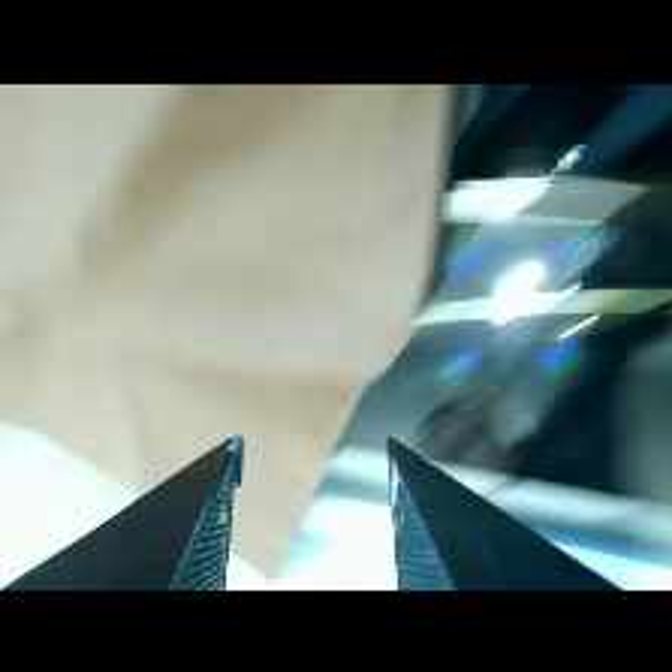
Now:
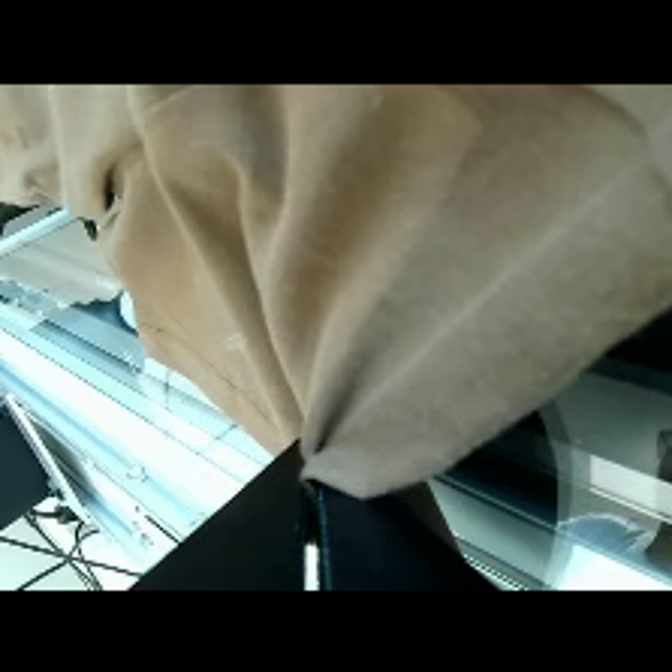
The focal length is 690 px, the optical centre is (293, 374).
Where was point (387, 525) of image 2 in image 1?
on the gripper
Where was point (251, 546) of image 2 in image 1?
on the gripper
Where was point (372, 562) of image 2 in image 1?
on the gripper
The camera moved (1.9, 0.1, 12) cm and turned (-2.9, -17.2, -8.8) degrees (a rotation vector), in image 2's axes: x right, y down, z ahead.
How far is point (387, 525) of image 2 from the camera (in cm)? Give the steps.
Match in image 1: it moves with the camera, so can't triangulate
Estimated depth ≈ 11.4 cm
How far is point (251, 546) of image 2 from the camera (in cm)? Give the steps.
Match in image 1: it moves with the camera, so can't triangulate
Estimated depth ≈ 11.0 cm
